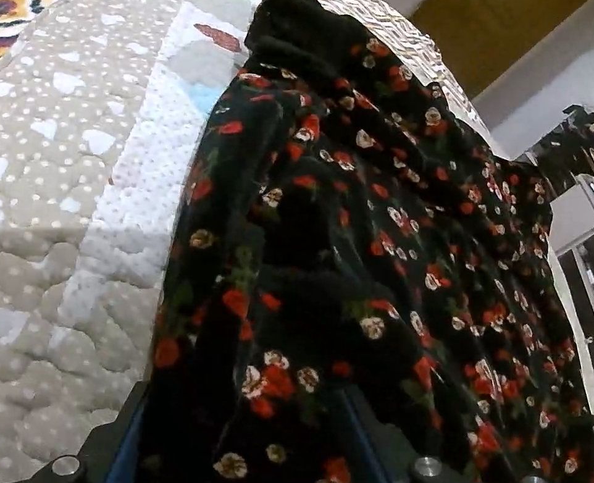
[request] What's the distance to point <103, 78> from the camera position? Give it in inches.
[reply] approximately 7.0 inches
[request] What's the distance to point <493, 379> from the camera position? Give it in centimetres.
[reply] approximately 21.8 centimetres
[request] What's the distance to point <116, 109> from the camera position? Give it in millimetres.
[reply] approximately 171 millimetres
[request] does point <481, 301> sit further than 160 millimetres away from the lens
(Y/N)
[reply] Y
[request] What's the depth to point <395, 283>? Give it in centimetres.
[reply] approximately 21.6 centimetres
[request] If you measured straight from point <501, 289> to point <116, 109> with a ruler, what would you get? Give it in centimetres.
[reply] approximately 32.8 centimetres
